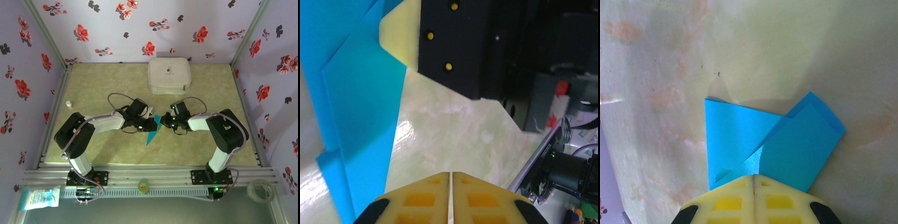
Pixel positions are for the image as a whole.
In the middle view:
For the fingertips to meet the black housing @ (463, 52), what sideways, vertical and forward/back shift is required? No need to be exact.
right 0.01 m, up 0.05 m, forward 0.02 m
